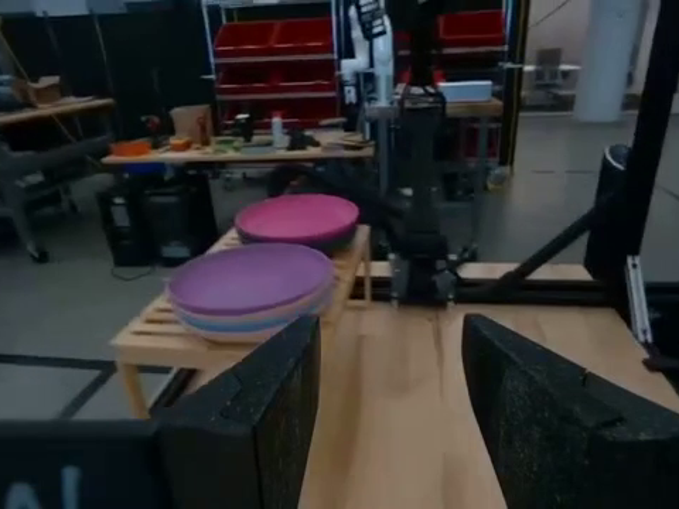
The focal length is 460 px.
**Question:** closer one? the surface at (x=177, y=95) / the surface at (x=504, y=232)
**Answer:** the surface at (x=504, y=232)

**Question:** What is the depth value of the surface at (x=534, y=159) in metres?
**Answer:** roughly 4.94 m

**Question:** Quick sanity check: the surface at (x=105, y=284) more than 3.8 m out from the camera?
**Answer:** no

**Question:** The surface at (x=535, y=211): more than 2 m from the lens or not?
**Answer:** yes

**Question:** The surface at (x=9, y=64) — depth in metres?
**Answer:** roughly 4.38 m

**Question:** How far is the surface at (x=109, y=91) located from the surface at (x=177, y=95) in metres?
**Answer:** roughly 0.64 m

**Question:** distance from camera to the surface at (x=109, y=91) in metres?
**Answer:** roughly 4.40 m

